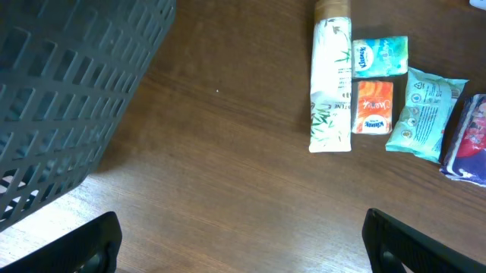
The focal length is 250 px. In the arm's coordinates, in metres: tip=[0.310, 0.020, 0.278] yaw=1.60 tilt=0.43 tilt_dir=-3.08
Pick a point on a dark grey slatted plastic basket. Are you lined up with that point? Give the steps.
Dark grey slatted plastic basket: pixel (80, 45)
Where the gripper would land: (246, 153)
Error right in the image ~ -0.134 m
Error up in the image ~ 0.104 m
Image right, in the arm's axes = (cos(yaw), sin(yaw)) = (cos(1.60), sin(1.60)) = (-0.029, 1.000)
Image up, in the arm's axes = (-sin(yaw), cos(yaw)) = (-1.000, -0.029)
Move = error right * image right + error up * image up = -0.134 * (-0.029, 1.000) + 0.104 * (-1.000, -0.029) = (-0.100, -0.137) m
New position = tip + move = (0.310, 0.020) + (-0.100, -0.137) = (0.210, -0.117) m
Distance to move = sqrt((-0.100)**2 + (-0.137)**2) = 0.170 m
Lined up (within 0.02 m)? 0.170 >= 0.02, so no
